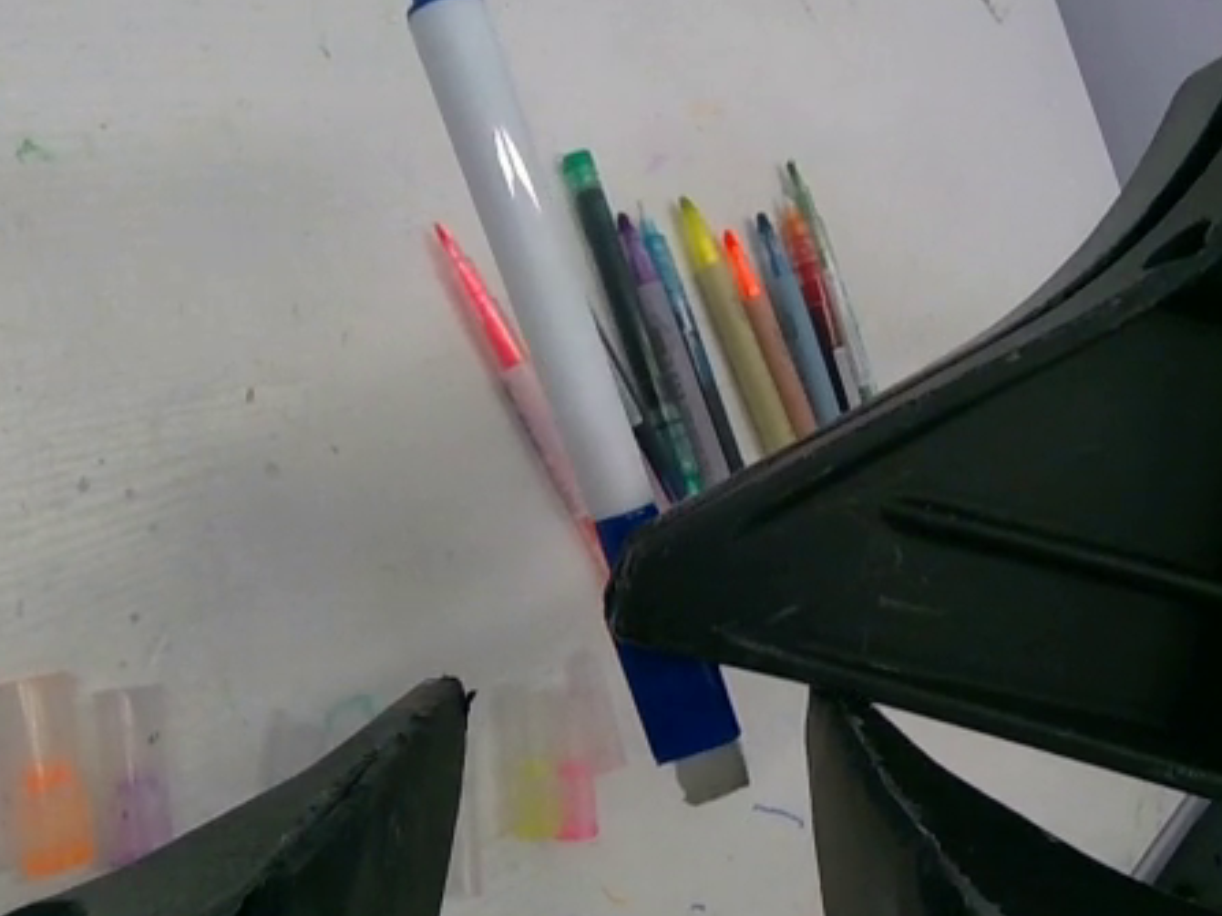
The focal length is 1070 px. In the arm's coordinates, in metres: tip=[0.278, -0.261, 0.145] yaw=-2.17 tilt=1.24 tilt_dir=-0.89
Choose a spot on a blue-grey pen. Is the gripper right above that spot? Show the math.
Blue-grey pen: at (783, 288)
Spot straight below the gripper: (642, 699)
Offset right in the image ≈ 0.160 m
Offset up in the image ≈ 0.175 m
Image right, in the arm's axes = (cos(yaw), sin(yaw)) = (cos(-2.17), sin(-2.17)) = (-0.564, -0.826)
Image up, in the arm's axes = (-sin(yaw), cos(yaw)) = (0.826, -0.564)
Move = offset right × image right + offset up × image up = 0.160 × (-0.564, -0.826) + 0.175 × (0.826, -0.564) = (0.054, -0.231) m
Goal = tip + move = (0.278, -0.261) + (0.054, -0.231) = (0.332, -0.492) m
Length of the move = √(0.054² + (-0.231)²) = 0.237 m
Lined up (within 0.02 m)? 0.237 ≥ 0.02, so no
